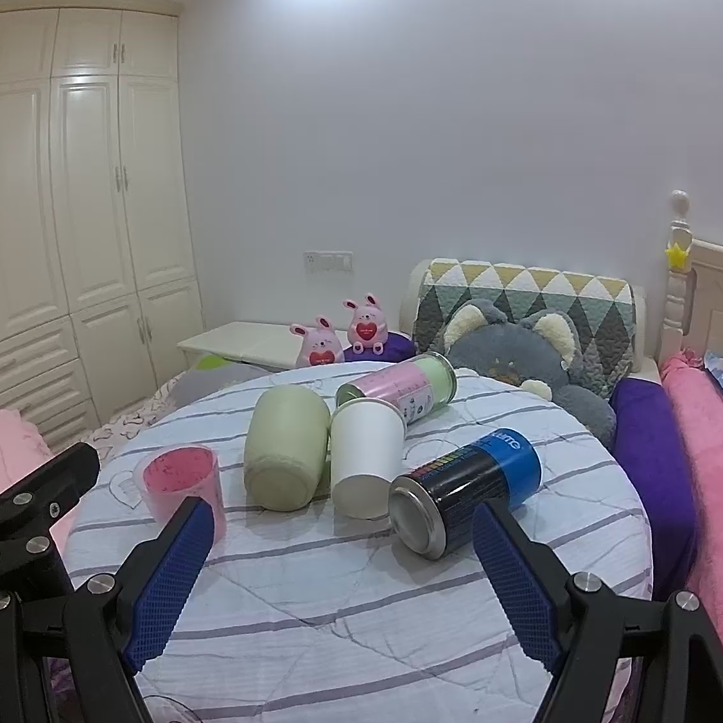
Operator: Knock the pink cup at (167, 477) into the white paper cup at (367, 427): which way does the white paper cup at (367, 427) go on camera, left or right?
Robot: Right.
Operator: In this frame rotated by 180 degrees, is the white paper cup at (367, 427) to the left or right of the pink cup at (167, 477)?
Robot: Left.
